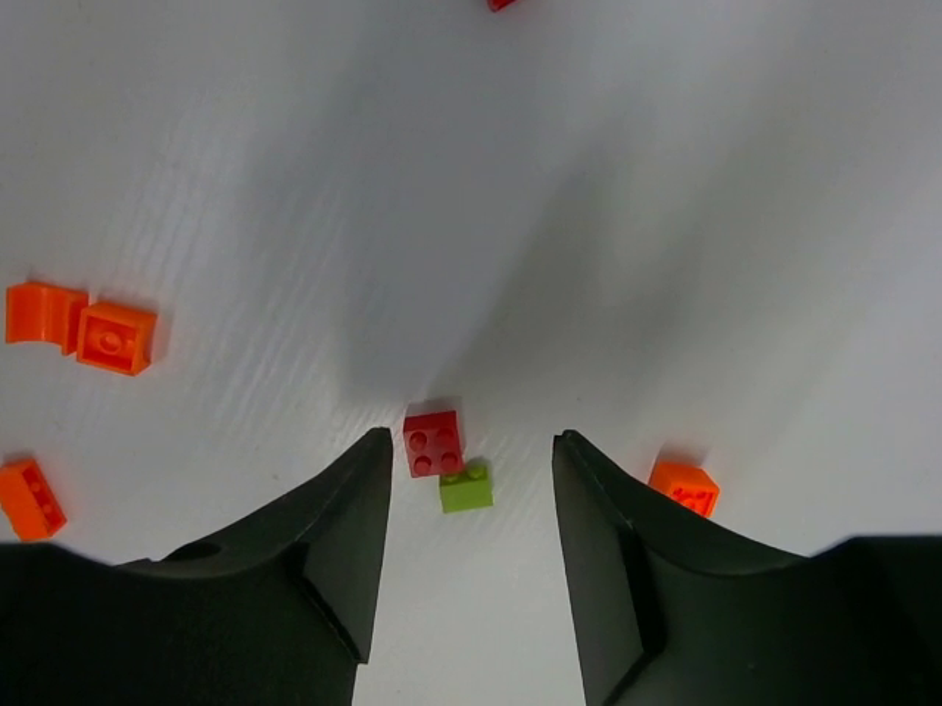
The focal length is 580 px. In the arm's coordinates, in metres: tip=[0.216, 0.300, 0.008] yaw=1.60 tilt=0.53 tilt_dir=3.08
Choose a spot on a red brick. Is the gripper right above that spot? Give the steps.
Red brick: at (433, 444)
Where the gripper would land: (467, 403)
Offset right in the picture ≈ -0.010 m
Offset up in the picture ≈ -0.011 m
Picture right, in the arm's axes = (cos(yaw), sin(yaw)) = (cos(1.60), sin(1.60)) = (-0.029, 1.000)
Picture up, in the arm's axes = (-sin(yaw), cos(yaw)) = (-1.000, -0.029)
Move = offset right × picture right + offset up × picture up = -0.010 × (-0.029, 1.000) + (-0.011) × (-1.000, -0.029) = (0.011, -0.010) m
New position = tip + move = (0.216, 0.300) + (0.011, -0.010) = (0.227, 0.290) m
Distance to move = √(0.011² + (-0.010)²) = 0.015 m
Lined up (within 0.02 m)? 0.015 < 0.02, so yes
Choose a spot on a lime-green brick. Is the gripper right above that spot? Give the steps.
Lime-green brick: at (465, 486)
Where the gripper would land: (467, 403)
Offset right in the picture ≈ -0.001 m
Offset up in the picture ≈ -0.025 m
Picture right, in the arm's axes = (cos(yaw), sin(yaw)) = (cos(1.60), sin(1.60)) = (-0.029, 1.000)
Picture up, in the arm's axes = (-sin(yaw), cos(yaw)) = (-1.000, -0.029)
Move = offset right × picture right + offset up × picture up = -0.001 × (-0.029, 1.000) + (-0.025) × (-1.000, -0.029) = (0.025, 0.000) m
New position = tip + move = (0.216, 0.300) + (0.025, 0.000) = (0.241, 0.300) m
Distance to move = √(0.025² + 0.000²) = 0.025 m
Lined up (within 0.02 m)? 0.025 ≥ 0.02, so no
